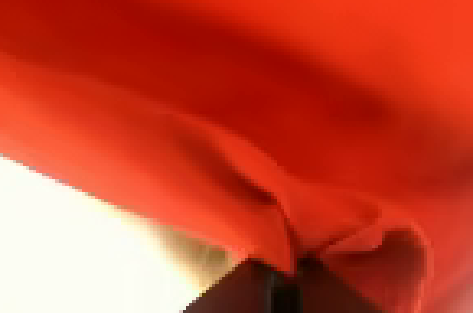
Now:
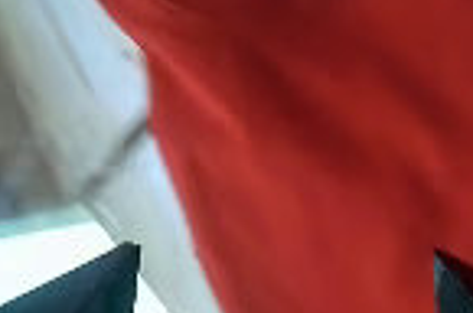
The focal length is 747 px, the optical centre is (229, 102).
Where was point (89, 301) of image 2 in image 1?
on the gripper
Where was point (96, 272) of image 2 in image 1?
on the gripper
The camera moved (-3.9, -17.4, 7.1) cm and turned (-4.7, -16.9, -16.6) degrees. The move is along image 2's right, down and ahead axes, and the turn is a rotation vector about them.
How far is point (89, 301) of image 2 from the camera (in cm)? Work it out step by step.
Match in image 1: it moves with the camera, so can't triangulate
Depth by eye ≈ 13.2 cm
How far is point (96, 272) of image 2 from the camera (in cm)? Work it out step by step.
Match in image 1: it moves with the camera, so can't triangulate
Depth by eye ≈ 14.4 cm
